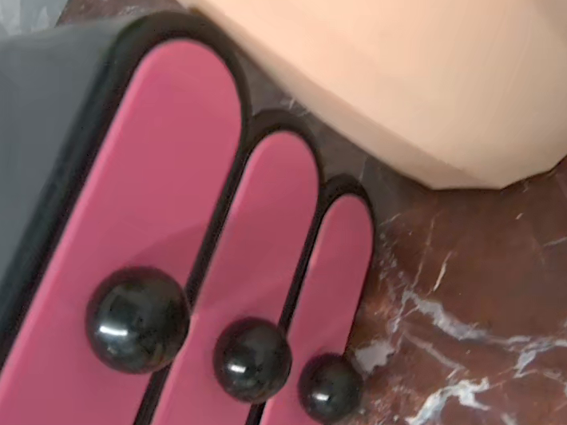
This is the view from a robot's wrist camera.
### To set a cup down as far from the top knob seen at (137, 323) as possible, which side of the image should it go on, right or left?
right

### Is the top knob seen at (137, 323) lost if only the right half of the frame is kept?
yes

